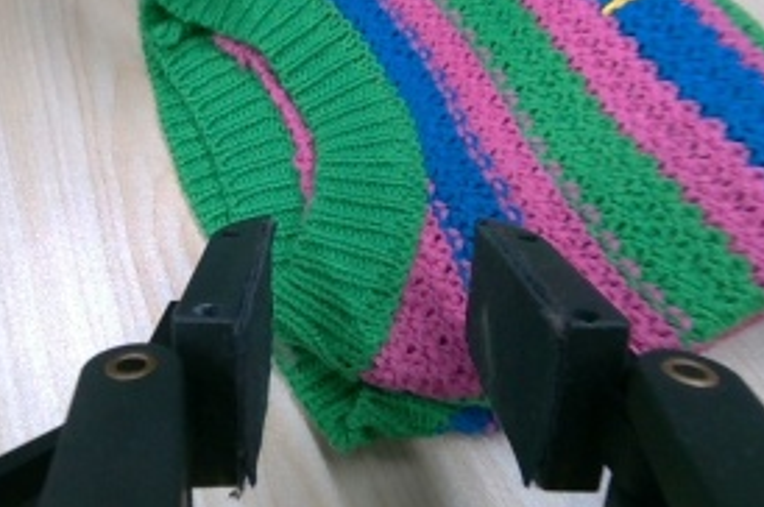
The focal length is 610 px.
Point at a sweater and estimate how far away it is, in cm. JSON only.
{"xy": [559, 123], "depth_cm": 13.2}
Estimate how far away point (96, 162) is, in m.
0.155
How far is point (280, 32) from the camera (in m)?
0.156
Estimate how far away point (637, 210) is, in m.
0.120
